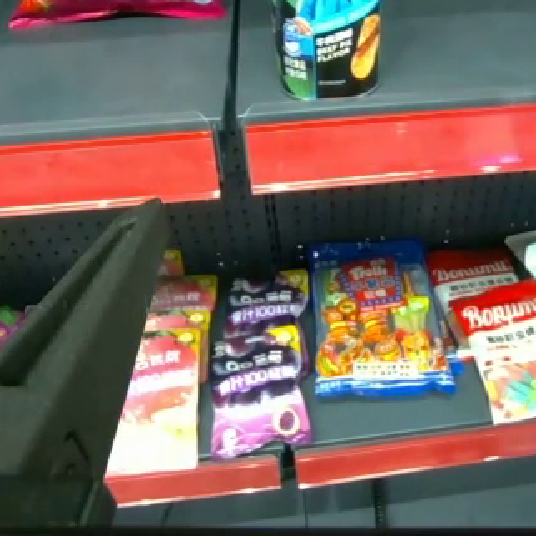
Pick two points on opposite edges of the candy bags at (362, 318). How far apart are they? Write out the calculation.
True span ≈ 15.1 cm
Edges: (316, 321), (436, 315)
Span in pixels = sqrt((436 - 316)^2 + (321 - 315)^2) = 120 px
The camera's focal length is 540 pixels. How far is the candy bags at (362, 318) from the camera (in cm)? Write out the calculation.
Distance from the camera = focal length * true span / span in pixels = 540 * 15.1 / 120 = 68.0 cm
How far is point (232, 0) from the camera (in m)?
0.47
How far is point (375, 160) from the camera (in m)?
0.32
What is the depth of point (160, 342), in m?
0.65
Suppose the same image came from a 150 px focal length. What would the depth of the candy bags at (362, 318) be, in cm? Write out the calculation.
Distance from the camera = focal length * true span / span in pixels = 150 * 15.1 / 120 = 18.9 cm
